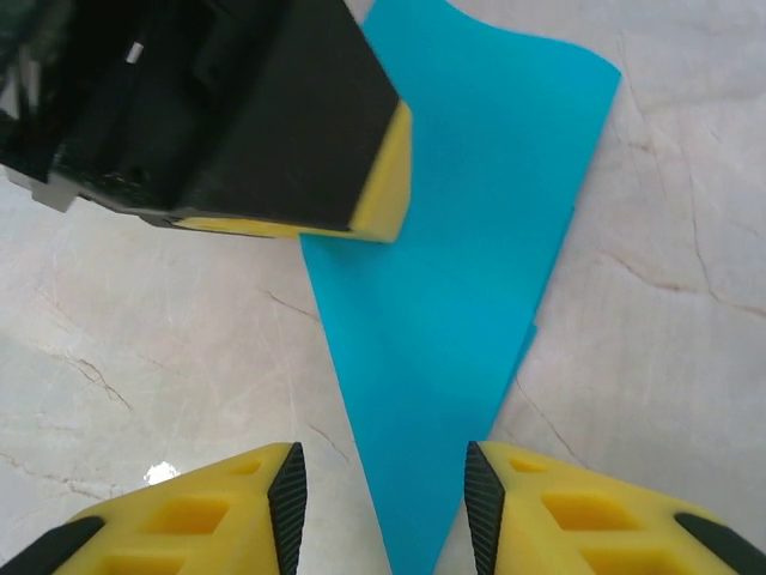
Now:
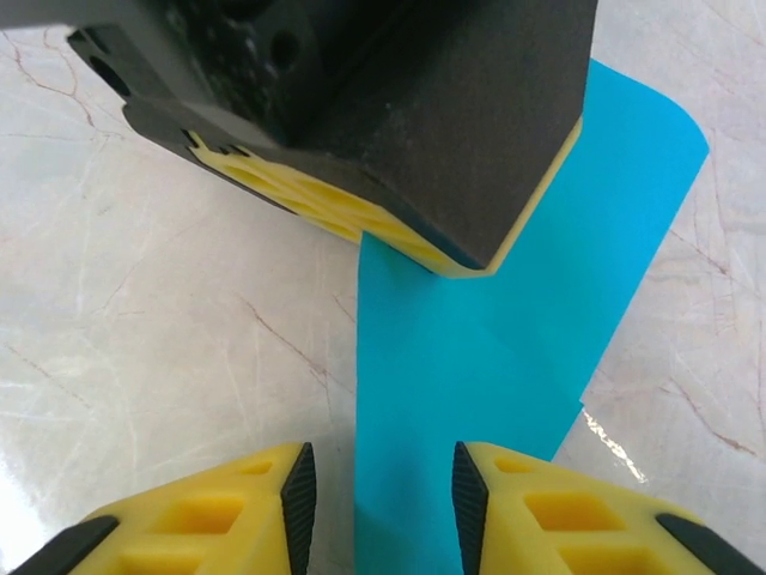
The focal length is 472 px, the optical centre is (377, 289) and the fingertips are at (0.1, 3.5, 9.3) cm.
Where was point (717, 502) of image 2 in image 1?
[660, 337]
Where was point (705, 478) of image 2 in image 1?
[646, 322]
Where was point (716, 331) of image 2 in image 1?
[644, 200]
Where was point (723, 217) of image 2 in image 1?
[640, 103]
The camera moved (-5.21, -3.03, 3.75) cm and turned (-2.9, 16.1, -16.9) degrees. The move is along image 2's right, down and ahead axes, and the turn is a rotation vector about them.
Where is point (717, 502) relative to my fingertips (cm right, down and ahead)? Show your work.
Match in image 1: (660, 337)
Lens distortion: small
With the camera's turn undone = (660, 337) rotated by (2.9, -16.1, 16.9) degrees = (484, 362)
Parallax in x = 484 - 717 = -233 px
Pixels from centre = 484 - 377 = 107 px
Depth = (focal length · move right - pixels from centre · move ahead) / parallax = (472 · (-5.21) - 107 · 3.75) / (-233) = (-2459.12 - 401.25) / (-233) = -2860.37 / (-233) = 12.3 cm
Right of the camera = (x - centre x) · depth / focal length = (717 - 377) · 12.3 / 472 = 8.9 cm
Down from the camera = (y - centre y) · depth / focal length = (502 - 289) · 12.3 / 472 = 5.6 cm
From the fingertips = (right, down, depth) - fingertips = (8.9, 5.6, 12.3) - (0.1, 3.5, 9.3) = (8.8, 2.1, 3.0) cm
Would closing now pinch that exact spot? no
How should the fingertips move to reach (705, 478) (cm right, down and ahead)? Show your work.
Match in image 1: (646, 322)
Lens distortion: small
With the camera's turn undone = (646, 322) rotated by (2.9, -16.1, 16.9) degrees = (477, 346)
Parallax in x = 477 - 705 = -228 px
Pixels from centre = 477 - 377 = 100 px
Depth = (focal length · move right - pixels from centre · move ahead) / parallax = (472 · (-5.21) - 100 · 3.75) / (-228) = (-2459.12 - 375) / (-228) = -2834.12 / (-228) = 12.4 cm
Right of the camera = (x - centre x) · depth / focal length = (705 - 377) · 12.4 / 472 = 8.6 cm
Down from the camera = (y - centre y) · depth / focal length = (478 - 289) · 12.4 / 472 = 5.0 cm
From the fingertips = (right, down, depth) - fingertips = (8.6, 5.0, 12.4) - (0.1, 3.5, 9.3) = (8.5, 1.5, 3.1) cm
Would closing now pinch that exact spot? no
